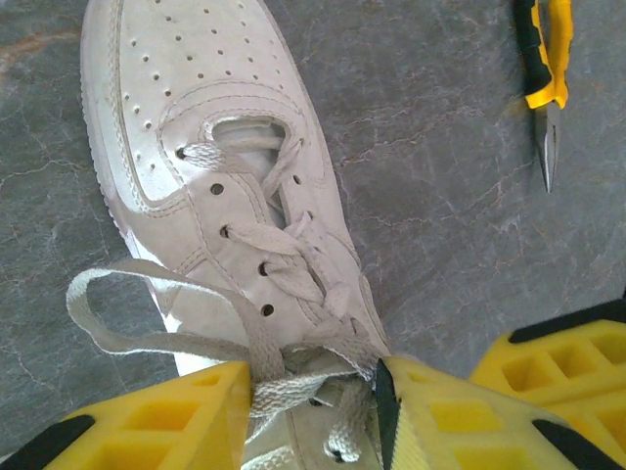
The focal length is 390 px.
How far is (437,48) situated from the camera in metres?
0.26

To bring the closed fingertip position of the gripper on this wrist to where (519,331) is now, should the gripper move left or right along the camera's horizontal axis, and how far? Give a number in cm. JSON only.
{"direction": "right", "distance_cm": 6.2}

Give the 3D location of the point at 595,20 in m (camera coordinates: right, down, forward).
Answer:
(0.264, -0.199, 0.352)

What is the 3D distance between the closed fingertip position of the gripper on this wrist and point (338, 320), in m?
0.02

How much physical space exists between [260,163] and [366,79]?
0.445ft

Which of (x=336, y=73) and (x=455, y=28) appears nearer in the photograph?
(x=336, y=73)

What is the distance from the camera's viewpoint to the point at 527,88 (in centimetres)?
29.6

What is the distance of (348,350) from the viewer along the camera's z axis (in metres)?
0.10

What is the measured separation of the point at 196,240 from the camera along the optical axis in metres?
0.11

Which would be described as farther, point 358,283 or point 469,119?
point 469,119

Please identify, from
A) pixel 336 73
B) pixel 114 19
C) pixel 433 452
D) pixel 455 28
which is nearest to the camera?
pixel 433 452

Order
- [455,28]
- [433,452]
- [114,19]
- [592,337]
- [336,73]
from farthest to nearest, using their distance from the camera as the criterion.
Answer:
[455,28] > [336,73] > [114,19] > [592,337] > [433,452]

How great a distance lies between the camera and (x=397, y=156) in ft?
0.78

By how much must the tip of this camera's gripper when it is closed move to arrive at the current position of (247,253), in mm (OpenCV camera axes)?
(-18, -30, 16)

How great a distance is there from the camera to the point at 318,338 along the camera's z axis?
101 millimetres

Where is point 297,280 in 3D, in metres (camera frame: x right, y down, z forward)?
(-0.003, 0.012, 0.108)

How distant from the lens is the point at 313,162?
0.480ft

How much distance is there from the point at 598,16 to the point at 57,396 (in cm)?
49.9

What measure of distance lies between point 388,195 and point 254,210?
0.14m

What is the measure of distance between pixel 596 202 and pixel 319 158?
32.3 cm

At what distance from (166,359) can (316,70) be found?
0.17 m

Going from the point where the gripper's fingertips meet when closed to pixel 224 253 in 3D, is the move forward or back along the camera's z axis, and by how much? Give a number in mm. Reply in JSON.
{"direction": "forward", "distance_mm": 17}

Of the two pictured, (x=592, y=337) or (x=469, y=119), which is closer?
(x=592, y=337)

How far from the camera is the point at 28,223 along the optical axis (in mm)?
150

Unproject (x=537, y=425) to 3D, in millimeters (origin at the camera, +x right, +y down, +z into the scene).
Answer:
(36, 30, 60)

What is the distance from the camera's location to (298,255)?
110 mm

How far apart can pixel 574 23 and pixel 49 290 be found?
1.436 feet
